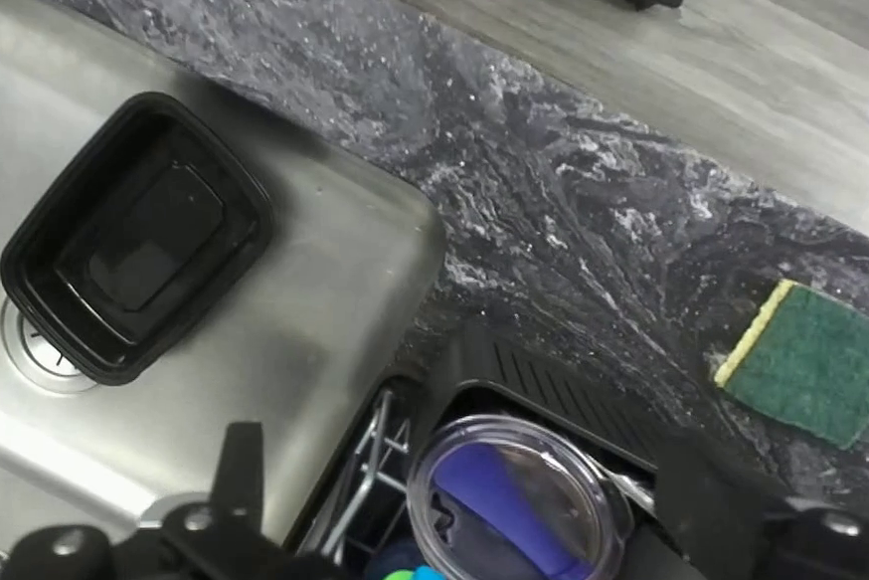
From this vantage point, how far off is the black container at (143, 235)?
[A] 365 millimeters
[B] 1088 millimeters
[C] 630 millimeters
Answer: [C] 630 millimeters
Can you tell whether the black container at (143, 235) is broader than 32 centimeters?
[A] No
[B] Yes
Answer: [A] No
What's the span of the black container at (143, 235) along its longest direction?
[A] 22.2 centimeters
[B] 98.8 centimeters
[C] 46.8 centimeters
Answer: [A] 22.2 centimeters
